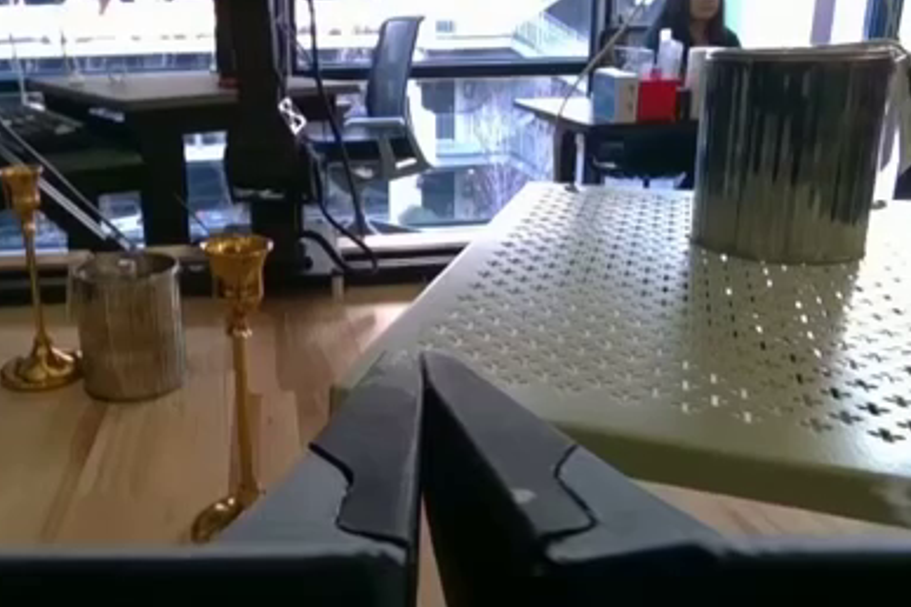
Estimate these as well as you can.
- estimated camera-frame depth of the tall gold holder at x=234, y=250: 35 cm
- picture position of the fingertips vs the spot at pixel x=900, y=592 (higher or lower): Higher
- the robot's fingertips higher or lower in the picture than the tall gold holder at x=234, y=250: Lower
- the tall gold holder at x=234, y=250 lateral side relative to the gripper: Left
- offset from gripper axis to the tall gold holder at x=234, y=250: Left 7 cm, down 7 cm
